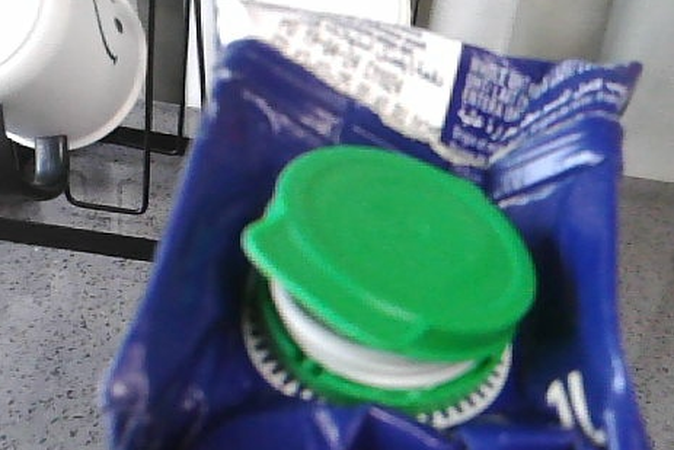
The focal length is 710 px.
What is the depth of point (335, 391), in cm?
6.7
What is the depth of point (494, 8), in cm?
50.1
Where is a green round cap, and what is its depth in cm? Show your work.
Location: (386, 243)
Endpoints: (275, 193), (521, 316)
Size in pixels = √((521 − 275)² + (316 − 193)²) = 275 px
Actual size ≈ 2.7 cm
Depth = focal length × actual size ÷ size in pixels = 710 × 2.7 ÷ 275 = 7.0 cm
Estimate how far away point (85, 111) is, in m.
0.322
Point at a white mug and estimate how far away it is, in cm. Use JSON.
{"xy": [37, 37], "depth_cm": 28.3}
